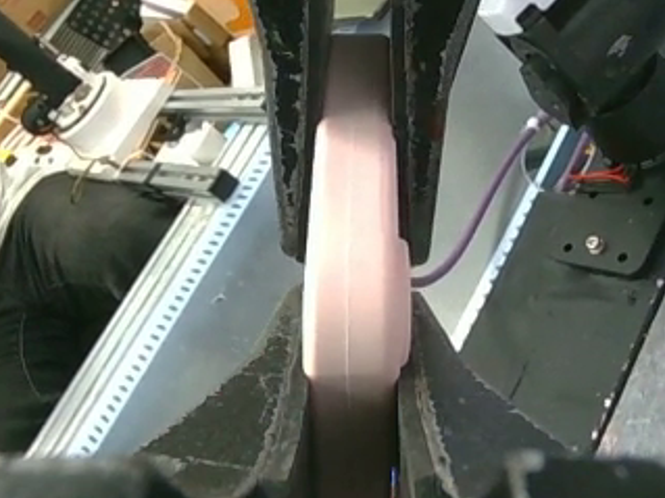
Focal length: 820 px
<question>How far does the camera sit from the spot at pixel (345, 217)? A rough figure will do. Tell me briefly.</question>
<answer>Looks like 11 cm.</answer>
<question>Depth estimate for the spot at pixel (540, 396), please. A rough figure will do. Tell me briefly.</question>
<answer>48 cm from the camera.</answer>
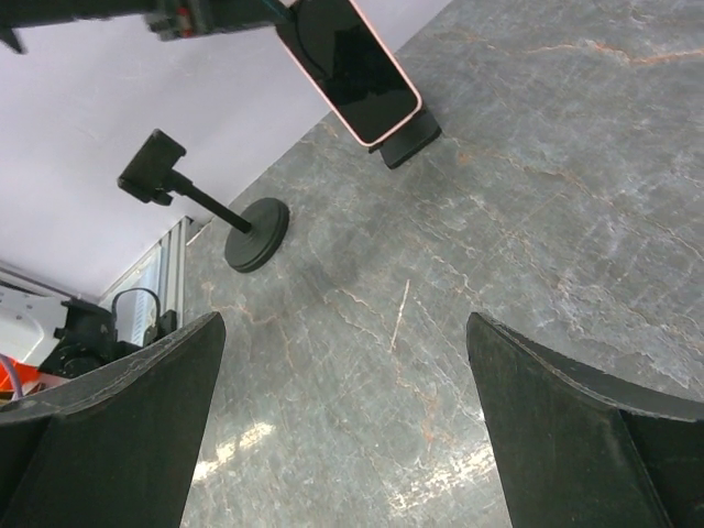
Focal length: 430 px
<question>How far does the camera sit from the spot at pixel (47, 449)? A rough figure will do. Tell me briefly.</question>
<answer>Looks like 6 cm.</answer>
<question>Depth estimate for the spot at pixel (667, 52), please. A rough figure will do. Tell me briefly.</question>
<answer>34 cm from the camera.</answer>
